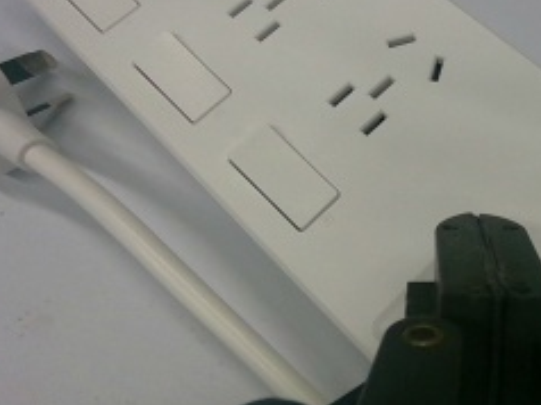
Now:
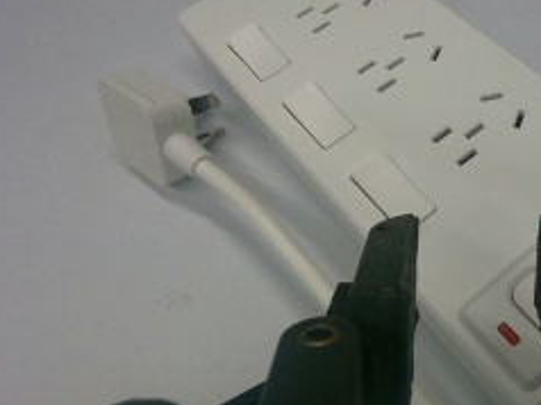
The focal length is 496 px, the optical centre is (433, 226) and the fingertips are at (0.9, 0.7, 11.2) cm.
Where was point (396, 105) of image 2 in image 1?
[282, 58]
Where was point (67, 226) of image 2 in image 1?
out of view
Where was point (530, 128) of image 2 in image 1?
[451, 80]
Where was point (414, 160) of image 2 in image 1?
[308, 131]
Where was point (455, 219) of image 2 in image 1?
[362, 206]
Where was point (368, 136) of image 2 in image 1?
[247, 102]
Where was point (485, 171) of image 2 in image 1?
[397, 141]
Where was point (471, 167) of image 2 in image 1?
[380, 136]
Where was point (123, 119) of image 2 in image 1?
out of view
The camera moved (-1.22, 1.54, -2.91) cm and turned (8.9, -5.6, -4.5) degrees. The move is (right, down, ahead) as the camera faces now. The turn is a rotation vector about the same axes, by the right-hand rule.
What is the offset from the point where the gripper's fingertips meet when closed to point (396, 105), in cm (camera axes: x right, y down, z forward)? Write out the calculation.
Match in image 1: (282, 58)
Lens distortion: small
With the camera's turn undone = (282, 58) rotated by (-8.9, 5.6, 4.5) degrees = (348, 134)
Shift in x = 348 - 396 = -48 px
Pixels from centre = 348 - 433 = -85 px
Depth = (focal length * move right - pixels from centre * move ahead) / shift = (496 * (-1.22) - (-85) * (-2.91)) / (-48) = (-605.12 - 247.35) / (-48) = -852.47 / (-48) = 17.8 cm
Right of the camera = (x - centre x) * depth / focal length = (396 - 433) * 17.8 / 496 = -1.3 cm
Down from the camera = (y - centre y) * depth / focal length = (105 - 226) * 17.8 / 496 = -4.3 cm
Offset = (right, down, depth) - fingertips = (-1.3, -4.3, 17.8) - (0.9, 0.7, 11.2) = (-2.2, -5.0, 6.6) cm
Between the fingers? no
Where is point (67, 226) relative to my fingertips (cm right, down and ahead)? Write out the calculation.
Match in image 1: out of view, so can't triangulate
Depth ≈ 19.4 cm
Right of the camera ≈ -14.5 cm
Down from the camera ≈ 0.0 cm
Offset = (right, down, depth) - fingertips = (-14.5, 0.0, 19.4) - (0.9, 0.7, 11.2) = (-15.4, -0.7, 8.2) cm
Between the fingers? no
